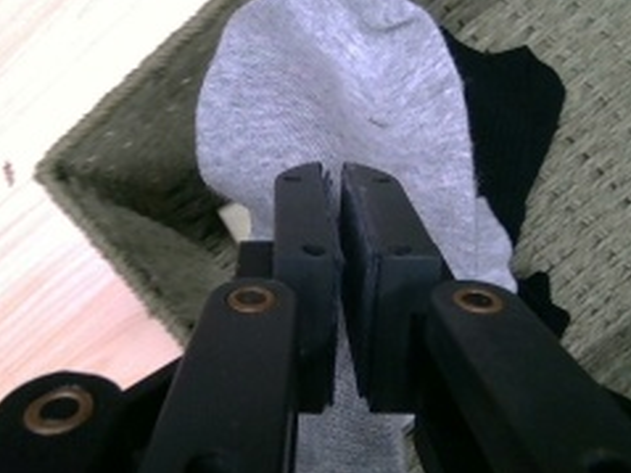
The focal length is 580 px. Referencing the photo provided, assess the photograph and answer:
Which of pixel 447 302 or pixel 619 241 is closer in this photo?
pixel 447 302

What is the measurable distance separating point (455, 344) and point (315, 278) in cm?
2.4

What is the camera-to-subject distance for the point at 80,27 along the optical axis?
0.320 meters

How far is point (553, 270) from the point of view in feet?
0.980

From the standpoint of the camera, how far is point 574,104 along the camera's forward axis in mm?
297

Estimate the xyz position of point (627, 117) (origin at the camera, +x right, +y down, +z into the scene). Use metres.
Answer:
(0.158, -0.061, 0.294)

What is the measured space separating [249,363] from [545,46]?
0.289 m

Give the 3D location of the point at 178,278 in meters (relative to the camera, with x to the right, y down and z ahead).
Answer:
(-0.057, 0.017, 0.236)

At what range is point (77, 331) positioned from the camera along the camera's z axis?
1.076 ft

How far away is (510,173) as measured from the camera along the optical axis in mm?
273

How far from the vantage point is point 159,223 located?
268mm

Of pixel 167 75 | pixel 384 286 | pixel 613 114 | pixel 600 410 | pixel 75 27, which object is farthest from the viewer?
pixel 75 27

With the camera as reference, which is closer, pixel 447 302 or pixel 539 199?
pixel 447 302

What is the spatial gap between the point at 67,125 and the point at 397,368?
11.59 inches

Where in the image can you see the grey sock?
[333,96]

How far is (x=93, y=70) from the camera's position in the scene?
0.321 metres

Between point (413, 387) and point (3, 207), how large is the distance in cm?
31.5

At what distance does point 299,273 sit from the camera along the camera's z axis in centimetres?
8.5
